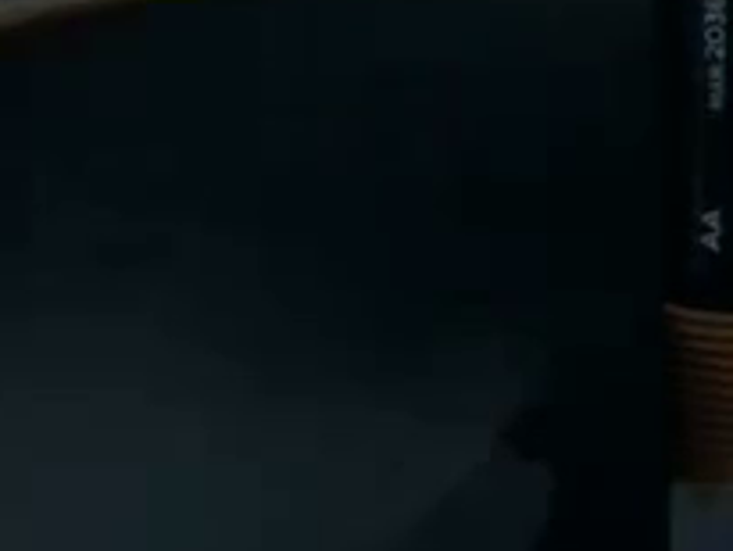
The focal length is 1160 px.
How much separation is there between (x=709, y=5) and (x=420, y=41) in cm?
8.2

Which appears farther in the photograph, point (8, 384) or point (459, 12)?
point (8, 384)

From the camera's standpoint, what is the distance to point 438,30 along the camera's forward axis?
170mm

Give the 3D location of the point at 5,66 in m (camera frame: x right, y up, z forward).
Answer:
(-0.052, 0.031, 0.183)

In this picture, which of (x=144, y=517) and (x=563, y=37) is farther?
(x=144, y=517)

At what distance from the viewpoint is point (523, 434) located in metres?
0.077

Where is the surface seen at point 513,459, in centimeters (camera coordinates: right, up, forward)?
(0.9, -1.1, 7.3)

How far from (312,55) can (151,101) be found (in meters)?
0.025

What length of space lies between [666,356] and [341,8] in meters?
0.094

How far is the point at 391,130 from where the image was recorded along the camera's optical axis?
0.173 m

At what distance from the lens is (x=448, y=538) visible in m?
0.065

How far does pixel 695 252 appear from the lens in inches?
3.85

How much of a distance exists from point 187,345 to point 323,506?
0.031 meters

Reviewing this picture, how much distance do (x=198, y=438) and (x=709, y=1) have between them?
0.116 meters

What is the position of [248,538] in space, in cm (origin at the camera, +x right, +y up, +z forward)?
(-1.6, -3.9, 18.5)

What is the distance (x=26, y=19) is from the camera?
181 mm

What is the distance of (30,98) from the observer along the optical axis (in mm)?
183

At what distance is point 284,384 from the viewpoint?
18.1 cm

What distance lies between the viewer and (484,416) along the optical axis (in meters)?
0.176

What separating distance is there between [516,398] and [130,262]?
0.061 metres
